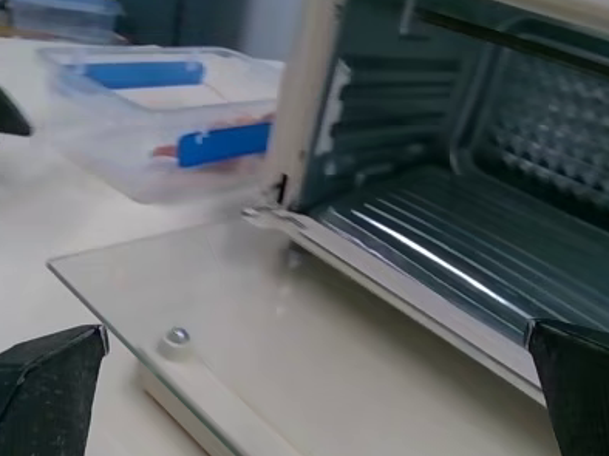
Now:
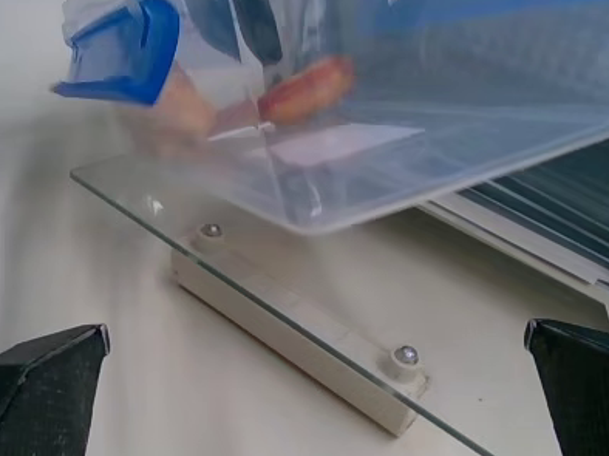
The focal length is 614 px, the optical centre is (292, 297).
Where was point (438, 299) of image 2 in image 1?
[429, 430]
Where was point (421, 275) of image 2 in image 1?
[414, 401]
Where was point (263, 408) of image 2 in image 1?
out of view
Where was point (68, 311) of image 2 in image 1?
hidden
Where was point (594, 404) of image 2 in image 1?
on the gripper
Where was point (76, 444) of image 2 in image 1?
on the gripper
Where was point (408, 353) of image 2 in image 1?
out of view
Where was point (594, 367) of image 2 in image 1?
on the gripper
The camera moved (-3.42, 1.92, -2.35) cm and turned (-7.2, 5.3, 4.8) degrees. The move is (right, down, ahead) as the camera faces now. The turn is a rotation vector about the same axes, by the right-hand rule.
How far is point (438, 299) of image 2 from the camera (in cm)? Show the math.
Match in image 1: (429, 430)
Lens distortion: small
Without the rotation = (429, 430) rotated by (7.2, -5.3, -4.8) degrees = (376, 340)
Shift in x = 376 - 438 = -62 px
Pixels from centre = 376 - 292 = 84 px
Depth = (focal length * move right - pixels from centre * move ahead) / shift = (614 * (-3.42) - 84 * (-2.35)) / (-62) = (-2099.88 - (-197.4)) / (-62) = -1902.48 / (-62) = 30.7 cm
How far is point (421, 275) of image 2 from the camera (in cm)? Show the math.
Match in image 1: (414, 401)
Lens distortion: small
Without the rotation = (414, 401) rotated by (7.2, -5.3, -4.8) degrees = (360, 314)
Shift in x = 360 - 421 = -61 px
Pixels from centre = 360 - 292 = 68 px
Depth = (focal length * move right - pixels from centre * move ahead) / shift = (614 * (-3.42) - 68 * (-2.35)) / (-61) = (-2099.88 - (-159.8)) / (-61) = -1940.08 / (-61) = 31.8 cm
